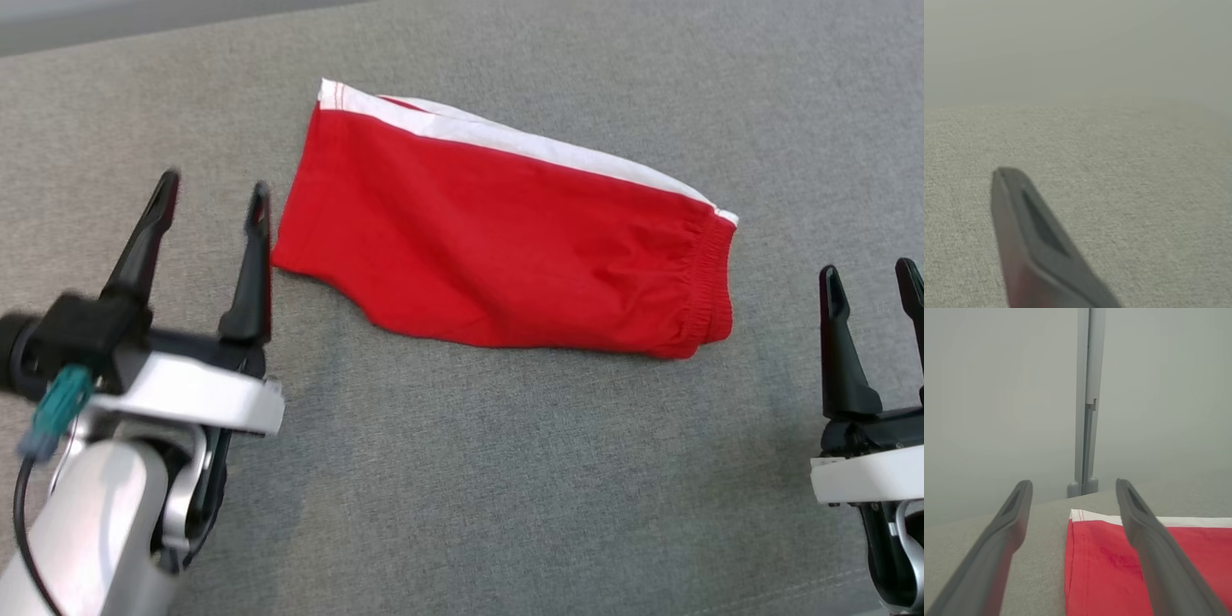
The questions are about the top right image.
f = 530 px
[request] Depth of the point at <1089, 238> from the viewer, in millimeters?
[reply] 298 mm
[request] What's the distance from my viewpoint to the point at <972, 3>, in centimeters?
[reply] 67.5 cm
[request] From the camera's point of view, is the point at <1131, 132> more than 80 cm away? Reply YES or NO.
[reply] NO
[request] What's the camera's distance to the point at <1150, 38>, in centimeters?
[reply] 79.4 cm
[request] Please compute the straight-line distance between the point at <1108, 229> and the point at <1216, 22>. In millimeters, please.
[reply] 576 mm
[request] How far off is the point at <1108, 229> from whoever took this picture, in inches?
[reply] 12.1 in
